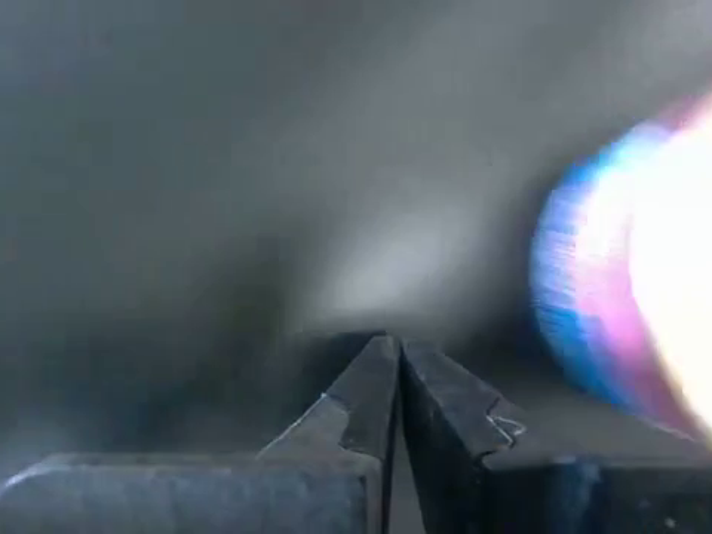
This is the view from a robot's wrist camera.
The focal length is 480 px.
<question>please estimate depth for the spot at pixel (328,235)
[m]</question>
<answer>0.123 metres</answer>
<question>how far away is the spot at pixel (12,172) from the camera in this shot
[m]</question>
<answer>0.112 metres</answer>
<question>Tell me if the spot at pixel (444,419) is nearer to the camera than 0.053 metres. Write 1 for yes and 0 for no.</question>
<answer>0</answer>
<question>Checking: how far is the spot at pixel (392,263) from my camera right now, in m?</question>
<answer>0.126 metres</answer>
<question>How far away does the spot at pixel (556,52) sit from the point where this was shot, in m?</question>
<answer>0.131 metres</answer>
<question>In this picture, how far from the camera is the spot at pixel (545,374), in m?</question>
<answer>0.127 metres</answer>
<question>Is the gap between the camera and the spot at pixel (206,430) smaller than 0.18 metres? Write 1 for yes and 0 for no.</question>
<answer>1</answer>
